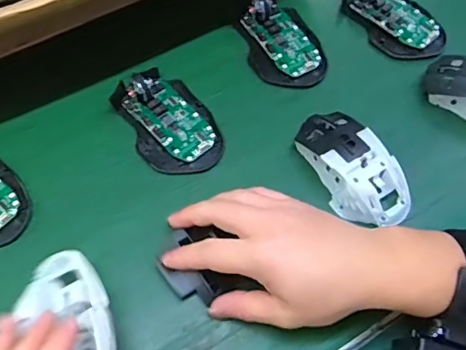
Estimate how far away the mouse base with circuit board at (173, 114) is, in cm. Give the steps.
Edges: (141, 71), (198, 173)
True size: about 10.5 cm
Apparent size = sqrt((198 - 141)^2 + (173 - 71)^2) = 117 px
Focal length: about 490 px
Depth = focal length * true size / apparent size = 490 * 10.5 / 117 = 44.0 cm
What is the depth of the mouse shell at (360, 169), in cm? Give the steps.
Edges: (321, 114), (386, 226)
True size: about 11.0 cm
Apparent size = sqrt((386 - 321)^2 + (226 - 114)^2) = 129 px
Depth = focal length * true size / apparent size = 490 * 11.0 / 129 = 41.8 cm
